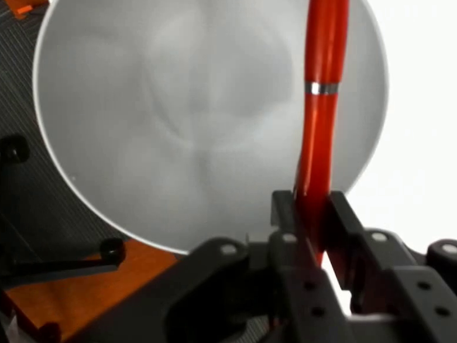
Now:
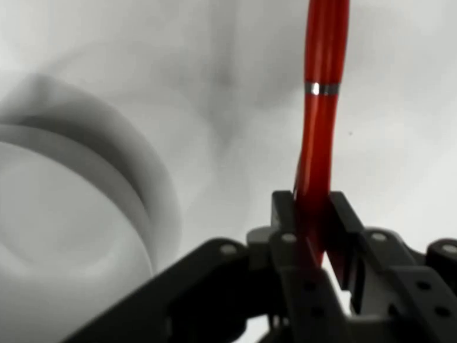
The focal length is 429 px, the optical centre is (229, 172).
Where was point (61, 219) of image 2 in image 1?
[229, 85]
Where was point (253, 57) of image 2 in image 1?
out of view
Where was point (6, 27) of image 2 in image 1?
out of view
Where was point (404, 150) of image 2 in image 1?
out of view
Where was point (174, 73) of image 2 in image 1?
out of view
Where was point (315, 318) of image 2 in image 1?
on the gripper
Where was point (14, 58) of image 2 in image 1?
out of view
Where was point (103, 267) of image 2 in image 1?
[282, 133]
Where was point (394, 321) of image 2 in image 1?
on the gripper
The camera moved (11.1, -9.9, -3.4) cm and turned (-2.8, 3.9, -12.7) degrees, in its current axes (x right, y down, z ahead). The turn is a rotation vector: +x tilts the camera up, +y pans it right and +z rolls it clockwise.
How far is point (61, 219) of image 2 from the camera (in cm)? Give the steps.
Match in image 1: (229, 85)
Lens distortion: small
Corrected for the turn = (229, 85) rotated by (2.8, -3.9, 12.7) degrees = (222, 62)
Parallax in x = 222 - 61 = 161 px
Pixels from centre = 222 - 229 = -7 px
Depth = (focal length * move right - pixels from centre * move ahead) / parallax = (429 * 11.1 - (-7) * (-3.4)) / 161 = (4761.9 - 23.8) / 161 = 4738.1 / 161 = 29.4 cm
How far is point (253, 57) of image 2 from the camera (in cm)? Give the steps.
Match in image 1: out of view, so can't triangulate
Depth ≈ 24.4 cm
